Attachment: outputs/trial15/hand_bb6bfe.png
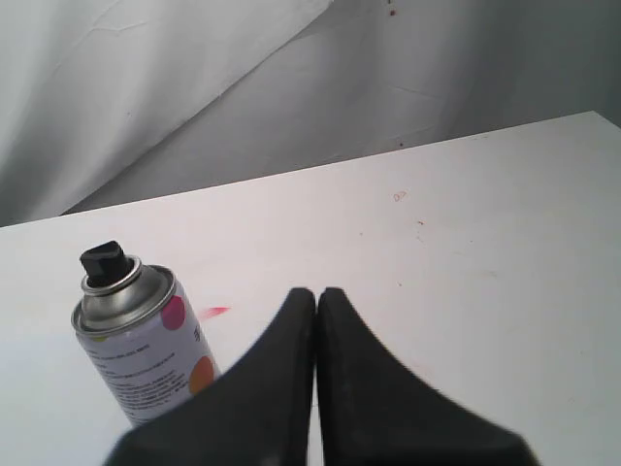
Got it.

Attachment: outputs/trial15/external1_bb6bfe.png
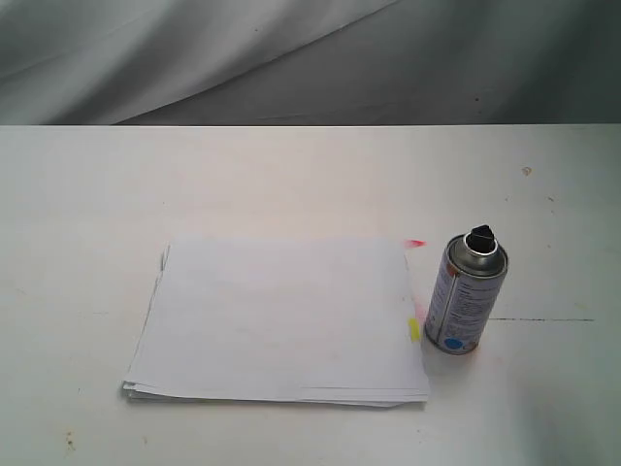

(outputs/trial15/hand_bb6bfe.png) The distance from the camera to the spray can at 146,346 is 254 mm.
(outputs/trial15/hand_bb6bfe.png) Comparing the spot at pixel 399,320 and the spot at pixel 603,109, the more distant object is the spot at pixel 603,109.
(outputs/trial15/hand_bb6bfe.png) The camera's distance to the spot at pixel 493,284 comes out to 397 mm.
